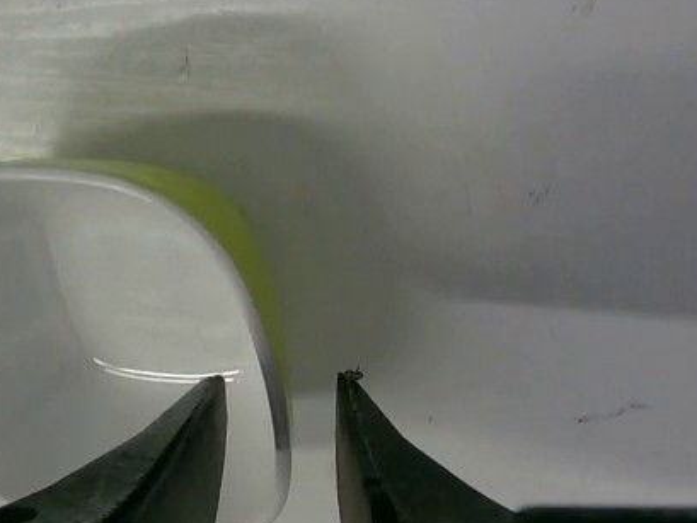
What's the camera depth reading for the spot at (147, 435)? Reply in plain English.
Around 4.1 in.
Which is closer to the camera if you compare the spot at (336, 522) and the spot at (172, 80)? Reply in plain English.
The spot at (172, 80) is in front.
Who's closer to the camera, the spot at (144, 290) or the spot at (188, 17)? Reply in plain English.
The spot at (188, 17), it seems.
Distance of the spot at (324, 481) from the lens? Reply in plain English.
Approximately 8.3 in.
